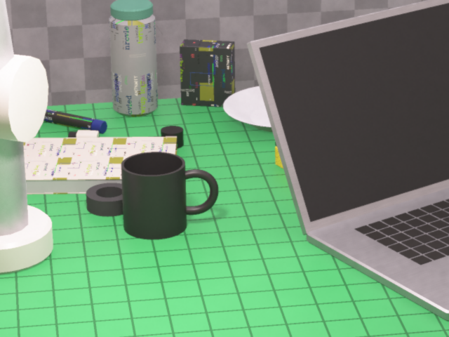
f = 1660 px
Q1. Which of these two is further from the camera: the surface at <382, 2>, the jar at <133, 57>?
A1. the surface at <382, 2>

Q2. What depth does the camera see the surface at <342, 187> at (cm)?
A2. approx. 186 centimeters

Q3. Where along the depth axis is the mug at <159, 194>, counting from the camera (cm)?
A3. approx. 183 centimeters

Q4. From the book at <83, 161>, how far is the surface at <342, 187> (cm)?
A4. approx. 34 centimeters

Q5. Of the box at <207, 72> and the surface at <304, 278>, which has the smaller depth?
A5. the surface at <304, 278>

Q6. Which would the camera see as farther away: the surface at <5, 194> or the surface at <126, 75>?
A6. the surface at <126, 75>

